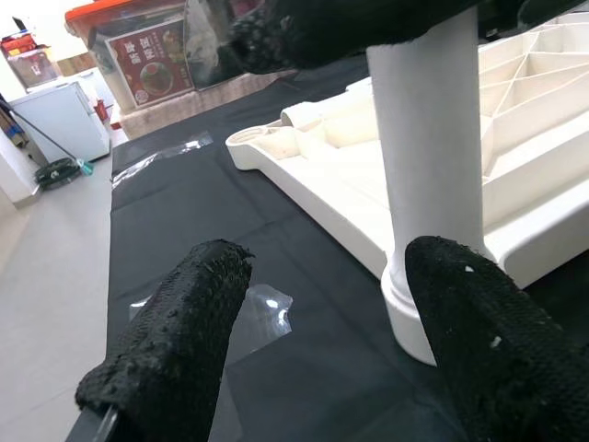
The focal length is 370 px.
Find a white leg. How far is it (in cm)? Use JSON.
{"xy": [426, 77], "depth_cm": 11.8}
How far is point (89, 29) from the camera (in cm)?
96.0
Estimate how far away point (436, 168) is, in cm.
13.3
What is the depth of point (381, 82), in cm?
12.8
